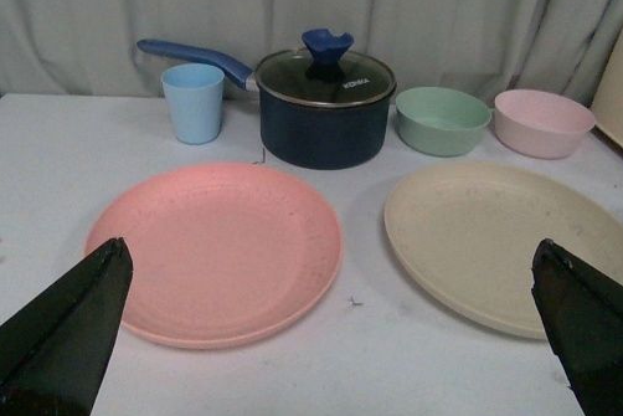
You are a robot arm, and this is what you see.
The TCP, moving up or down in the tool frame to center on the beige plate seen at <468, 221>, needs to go 25 cm down.
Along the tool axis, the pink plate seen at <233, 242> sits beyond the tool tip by 28 cm.
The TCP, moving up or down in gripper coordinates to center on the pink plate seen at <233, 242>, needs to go 25 cm down.
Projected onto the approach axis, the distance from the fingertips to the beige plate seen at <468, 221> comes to 31 cm.
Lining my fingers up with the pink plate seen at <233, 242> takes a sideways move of 5 cm to the left.
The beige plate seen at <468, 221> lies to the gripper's right.
